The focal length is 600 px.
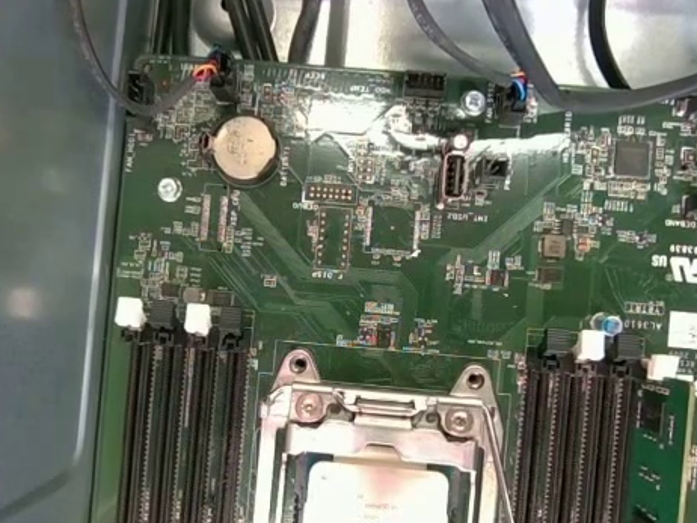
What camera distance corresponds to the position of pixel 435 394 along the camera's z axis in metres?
0.185

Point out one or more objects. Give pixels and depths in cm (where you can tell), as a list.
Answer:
- green motherboard (358, 240): 19.2 cm
- cpu (365, 487): 17.6 cm
- thin wire lever (509, 517)

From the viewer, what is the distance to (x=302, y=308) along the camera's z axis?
0.622ft

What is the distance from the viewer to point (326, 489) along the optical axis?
0.176 m

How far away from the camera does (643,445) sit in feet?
0.567

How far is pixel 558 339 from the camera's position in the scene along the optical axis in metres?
0.174

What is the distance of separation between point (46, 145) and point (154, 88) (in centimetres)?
5.1

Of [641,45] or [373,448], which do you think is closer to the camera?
[373,448]

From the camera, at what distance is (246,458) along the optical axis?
18.4 centimetres

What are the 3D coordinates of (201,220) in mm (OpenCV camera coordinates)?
(-47, -13, 192)

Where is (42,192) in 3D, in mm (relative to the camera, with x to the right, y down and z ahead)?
(-79, -18, 154)

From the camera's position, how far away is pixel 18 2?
0.139 meters

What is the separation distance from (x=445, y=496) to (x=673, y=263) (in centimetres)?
10.3

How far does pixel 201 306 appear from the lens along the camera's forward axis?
0.172m

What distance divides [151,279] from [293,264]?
4.6 cm

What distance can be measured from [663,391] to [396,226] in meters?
0.091

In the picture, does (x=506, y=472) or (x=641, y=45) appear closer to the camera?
(x=506, y=472)
